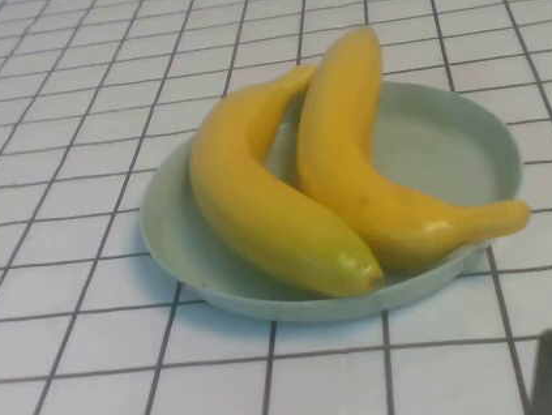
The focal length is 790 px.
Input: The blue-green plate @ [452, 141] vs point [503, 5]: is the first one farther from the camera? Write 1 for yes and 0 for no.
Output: 0
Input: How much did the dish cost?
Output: I can't tell the dish's price from a photo.
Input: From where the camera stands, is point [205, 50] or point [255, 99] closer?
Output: Point [255, 99]
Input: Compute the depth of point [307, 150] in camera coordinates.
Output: Around 39.9 centimetres
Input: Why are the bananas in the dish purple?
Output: They aren't purple; the bananas are yellow.
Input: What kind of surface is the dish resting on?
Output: A white surface with a dark grid pattern
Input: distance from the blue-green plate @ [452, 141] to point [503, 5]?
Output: Around 19.9 centimetres
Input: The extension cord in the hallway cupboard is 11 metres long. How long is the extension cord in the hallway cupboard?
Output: 11 metres
